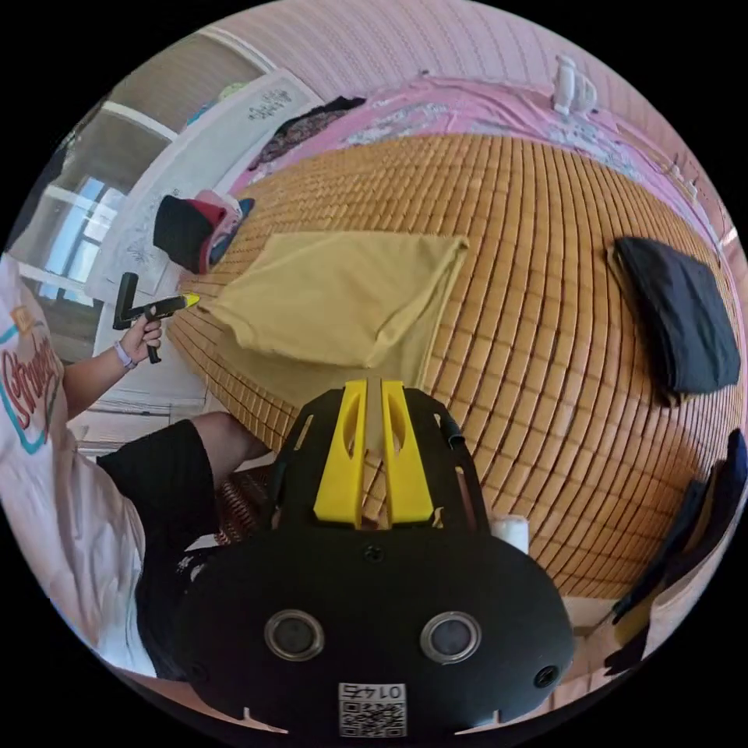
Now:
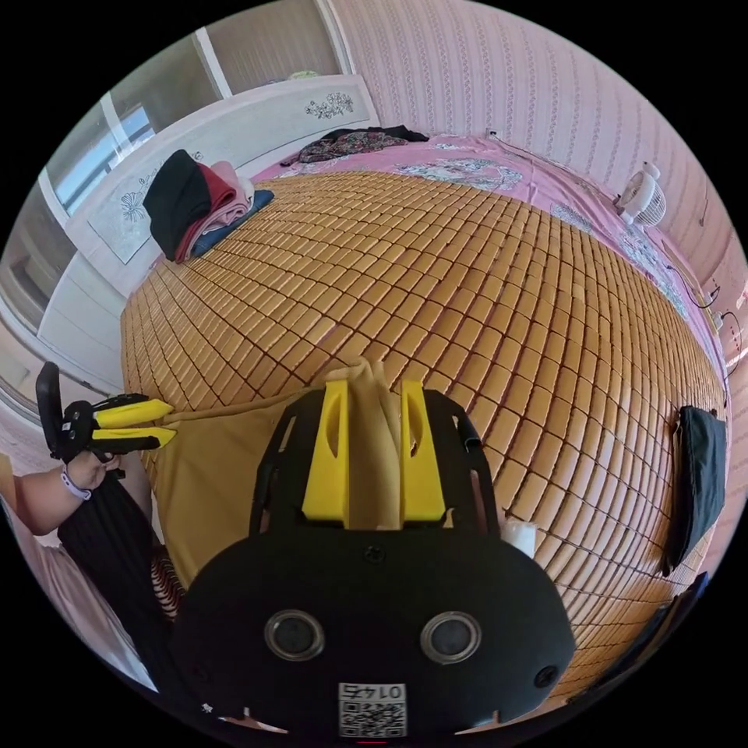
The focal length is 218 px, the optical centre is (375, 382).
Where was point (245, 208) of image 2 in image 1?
[237, 217]
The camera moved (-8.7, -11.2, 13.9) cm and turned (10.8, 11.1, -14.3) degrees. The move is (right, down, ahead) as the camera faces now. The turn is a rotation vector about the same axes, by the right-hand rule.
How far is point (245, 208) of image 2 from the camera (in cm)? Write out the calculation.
Match in image 1: (237, 217)
Lens distortion: too large to triangulate
Estimated depth ≈ 35.6 cm
